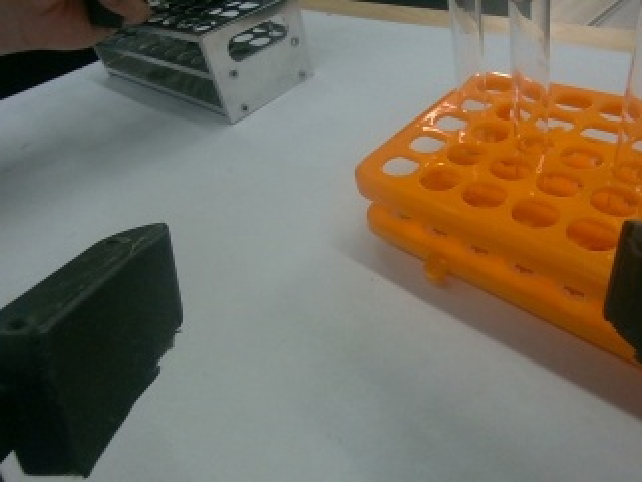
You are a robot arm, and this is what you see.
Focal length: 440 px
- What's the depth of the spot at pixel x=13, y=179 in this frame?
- 0.383 m
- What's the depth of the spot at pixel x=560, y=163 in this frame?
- 0.184 m
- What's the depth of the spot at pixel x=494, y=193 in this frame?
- 0.182 m
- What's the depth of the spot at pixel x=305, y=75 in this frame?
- 0.415 m
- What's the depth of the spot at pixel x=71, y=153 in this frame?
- 0.398 m
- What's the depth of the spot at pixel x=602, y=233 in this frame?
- 0.153 m
